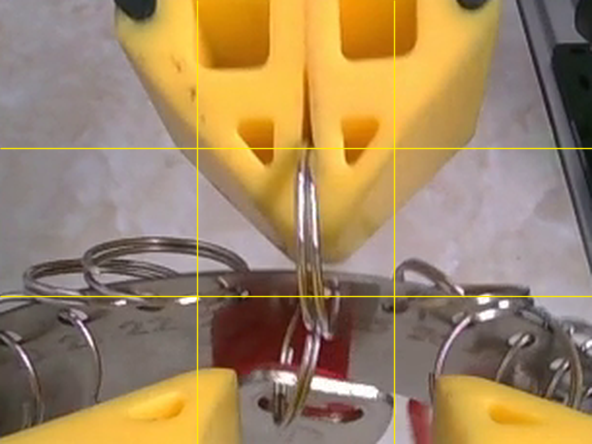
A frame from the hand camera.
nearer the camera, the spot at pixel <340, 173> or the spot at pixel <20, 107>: spot at pixel <340, 173>
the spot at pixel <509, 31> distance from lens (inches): 22.5
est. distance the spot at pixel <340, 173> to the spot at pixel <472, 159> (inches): 16.2
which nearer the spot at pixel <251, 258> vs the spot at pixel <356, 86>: spot at pixel <356, 86>
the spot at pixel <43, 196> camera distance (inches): 19.3
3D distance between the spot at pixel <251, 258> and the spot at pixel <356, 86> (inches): 14.3
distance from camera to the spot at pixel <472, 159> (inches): 19.3
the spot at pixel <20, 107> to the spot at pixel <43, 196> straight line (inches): 3.6
